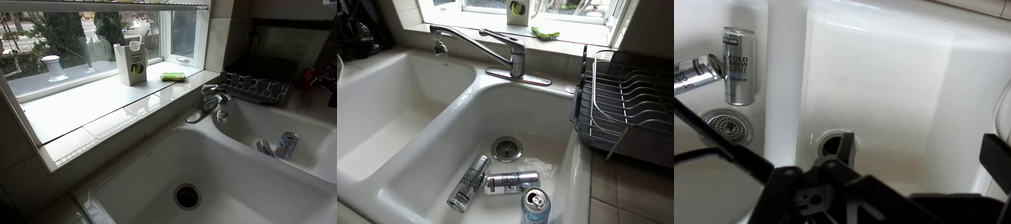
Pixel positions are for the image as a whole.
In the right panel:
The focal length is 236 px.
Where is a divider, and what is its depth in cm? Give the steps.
Location: (783, 80)
Edges: (766, 82), (801, 83)
Span in the image = √((801 − 766)² + (83 − 82)²) = 35 px
True span ≈ 6.0 cm
Distance from the camera = focal length × true span / span in the image = 236 × 6.0 / 35 = 40.5 cm
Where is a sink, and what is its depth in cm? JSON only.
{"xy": [889, 90], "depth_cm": 68.0}
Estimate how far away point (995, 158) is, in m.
0.142
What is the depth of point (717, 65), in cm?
49.8
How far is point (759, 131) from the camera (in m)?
0.578
